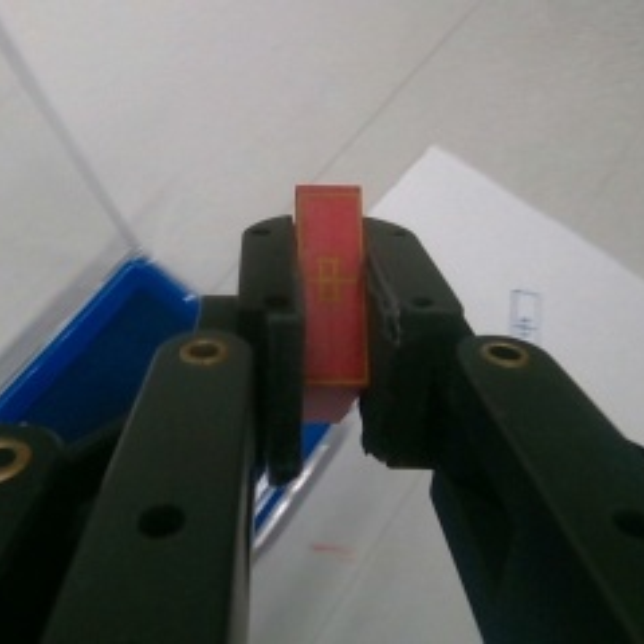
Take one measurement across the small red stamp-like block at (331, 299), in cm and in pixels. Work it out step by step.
Actual size: about 3.8 cm
Edges: (328, 185), (335, 389)
Size in the image = sqrt((335 - 328)^2 + (389 - 185)^2) = 204 px
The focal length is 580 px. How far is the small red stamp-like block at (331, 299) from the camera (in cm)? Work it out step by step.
Distance from the camera = focal length * actual size / size in the image = 580 * 3.8 / 204 = 10.8 cm
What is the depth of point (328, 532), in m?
0.175
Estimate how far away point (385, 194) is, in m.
0.224
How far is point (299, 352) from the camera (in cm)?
8.6
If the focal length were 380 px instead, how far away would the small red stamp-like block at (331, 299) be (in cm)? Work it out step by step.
Distance from the camera = focal length * actual size / size in the image = 380 * 3.8 / 204 = 7.1 cm
